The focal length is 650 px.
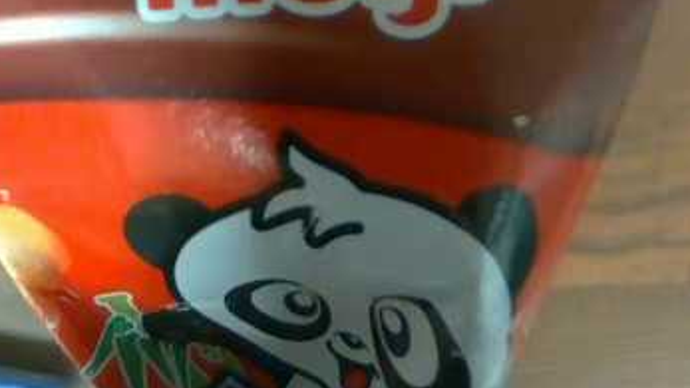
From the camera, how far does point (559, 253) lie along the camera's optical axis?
0.327 meters

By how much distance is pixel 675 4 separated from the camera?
13.86 inches

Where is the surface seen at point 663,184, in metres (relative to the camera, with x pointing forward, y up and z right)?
(0.344, 0.005, 0.163)

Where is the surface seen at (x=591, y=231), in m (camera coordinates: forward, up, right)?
(0.332, -0.019, 0.122)

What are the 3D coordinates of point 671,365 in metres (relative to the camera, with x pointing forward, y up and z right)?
(0.340, -0.086, 0.164)

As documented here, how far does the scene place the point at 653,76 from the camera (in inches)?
13.62

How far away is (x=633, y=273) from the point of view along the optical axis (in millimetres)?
337

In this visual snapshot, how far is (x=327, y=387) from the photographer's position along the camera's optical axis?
5.1 cm

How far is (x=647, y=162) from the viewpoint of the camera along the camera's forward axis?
0.343 meters

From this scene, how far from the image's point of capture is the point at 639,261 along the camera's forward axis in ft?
1.110

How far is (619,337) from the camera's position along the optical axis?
13.13 inches

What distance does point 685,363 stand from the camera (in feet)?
1.124
